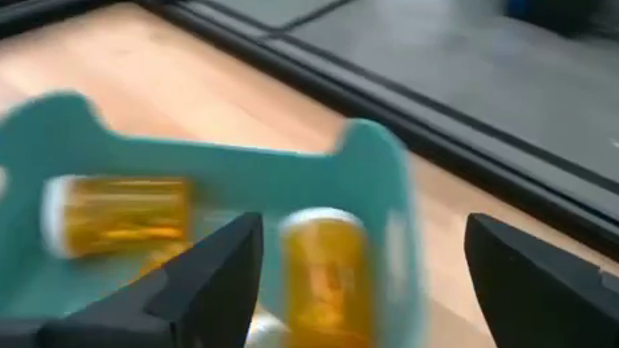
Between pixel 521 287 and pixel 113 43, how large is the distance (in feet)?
1.443

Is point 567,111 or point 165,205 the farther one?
point 567,111

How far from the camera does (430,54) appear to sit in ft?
6.782

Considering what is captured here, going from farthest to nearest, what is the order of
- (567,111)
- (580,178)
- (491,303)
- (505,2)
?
(505,2) > (567,111) > (580,178) > (491,303)

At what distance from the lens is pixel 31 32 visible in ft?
1.415

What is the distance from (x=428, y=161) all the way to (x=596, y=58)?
2362mm

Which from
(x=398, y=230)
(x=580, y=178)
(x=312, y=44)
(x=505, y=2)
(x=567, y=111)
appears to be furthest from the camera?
(x=505, y=2)

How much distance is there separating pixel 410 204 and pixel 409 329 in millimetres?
54

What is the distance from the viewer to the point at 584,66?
6.847 ft

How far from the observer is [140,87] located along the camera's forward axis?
0.374 meters

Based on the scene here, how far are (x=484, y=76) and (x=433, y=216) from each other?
6.163 ft

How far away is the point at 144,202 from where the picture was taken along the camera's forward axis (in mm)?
237

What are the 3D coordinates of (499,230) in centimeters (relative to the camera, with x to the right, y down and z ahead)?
(4.2, 1.3, 9.6)

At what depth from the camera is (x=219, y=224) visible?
0.265 meters

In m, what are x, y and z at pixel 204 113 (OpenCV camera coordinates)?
(-0.084, -0.049, 0.351)

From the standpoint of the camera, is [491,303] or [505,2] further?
[505,2]

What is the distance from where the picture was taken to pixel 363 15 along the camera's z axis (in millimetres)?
2331

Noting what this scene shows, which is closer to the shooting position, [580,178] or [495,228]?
[495,228]

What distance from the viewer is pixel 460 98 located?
5.977ft

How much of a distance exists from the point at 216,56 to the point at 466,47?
2.010 metres

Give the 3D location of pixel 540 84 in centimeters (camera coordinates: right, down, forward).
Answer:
(105.6, -40.6, 193.9)

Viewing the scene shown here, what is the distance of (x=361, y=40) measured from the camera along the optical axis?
83.68 inches

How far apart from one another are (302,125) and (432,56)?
188.9 cm
